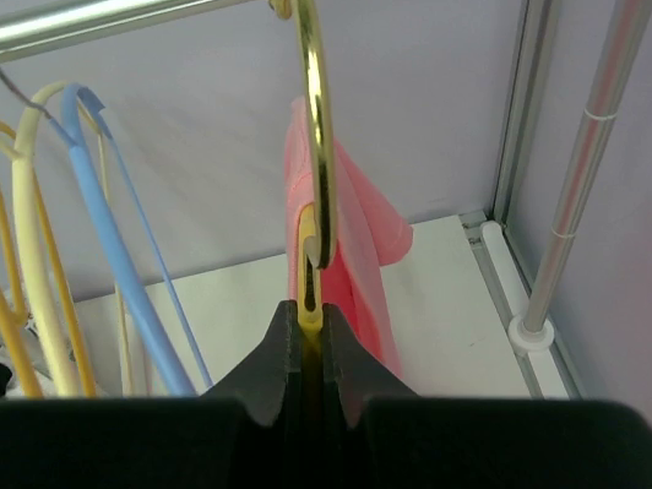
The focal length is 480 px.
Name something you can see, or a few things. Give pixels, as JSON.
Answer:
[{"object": "t-shirt", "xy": [360, 271]}]

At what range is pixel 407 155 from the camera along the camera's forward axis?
660mm

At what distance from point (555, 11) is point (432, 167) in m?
0.247

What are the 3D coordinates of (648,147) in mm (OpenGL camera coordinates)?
(269, 81, -400)

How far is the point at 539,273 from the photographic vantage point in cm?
53.2

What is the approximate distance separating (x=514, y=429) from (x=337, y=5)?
512 mm

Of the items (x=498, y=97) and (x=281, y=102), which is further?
(x=498, y=97)

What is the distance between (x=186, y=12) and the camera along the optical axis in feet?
0.760

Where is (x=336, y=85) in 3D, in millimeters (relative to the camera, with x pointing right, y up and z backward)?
(12, 183, -552)

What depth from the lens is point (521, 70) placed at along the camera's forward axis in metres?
0.561

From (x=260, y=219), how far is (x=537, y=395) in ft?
1.460

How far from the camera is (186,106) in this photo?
0.542 m

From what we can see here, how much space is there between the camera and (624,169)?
0.439 m

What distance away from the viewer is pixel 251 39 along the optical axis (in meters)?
0.493

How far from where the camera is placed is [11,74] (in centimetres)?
47.8

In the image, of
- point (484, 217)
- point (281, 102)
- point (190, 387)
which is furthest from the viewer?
point (484, 217)

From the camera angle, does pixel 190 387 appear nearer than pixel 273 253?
Yes

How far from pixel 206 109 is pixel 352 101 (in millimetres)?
171
